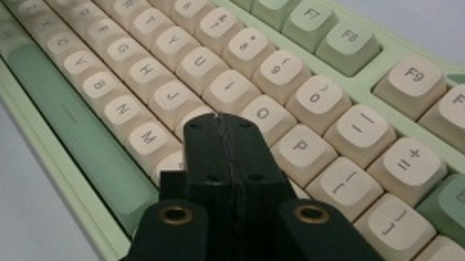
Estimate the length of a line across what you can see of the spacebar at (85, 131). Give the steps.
Real size: about 1.8 cm
Opposite edges: (66, 146), (101, 121)
Size in pixels = sqrt((101 - 66)^2 + (146 - 121)^2) = 43 px
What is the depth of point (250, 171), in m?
0.079
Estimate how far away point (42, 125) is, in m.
0.181
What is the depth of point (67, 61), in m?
0.192
